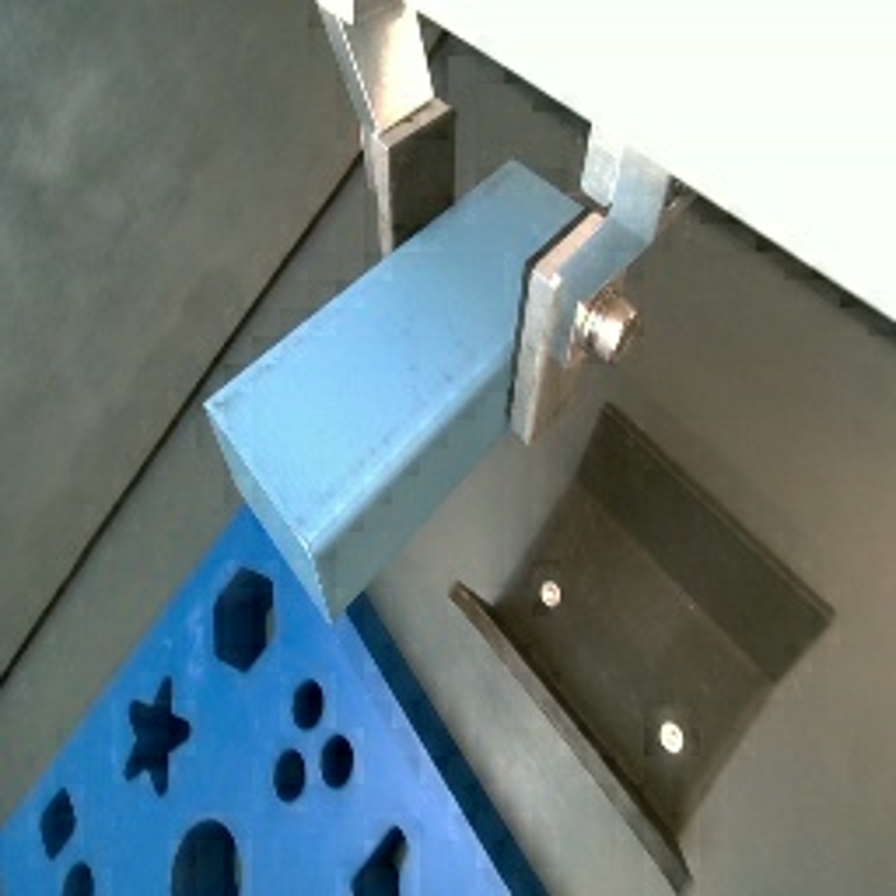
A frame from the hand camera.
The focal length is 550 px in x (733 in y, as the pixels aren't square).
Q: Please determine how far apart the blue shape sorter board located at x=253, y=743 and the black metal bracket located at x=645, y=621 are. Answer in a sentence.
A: A string stretched from the blue shape sorter board located at x=253, y=743 to the black metal bracket located at x=645, y=621 would measure 20.6 centimetres.
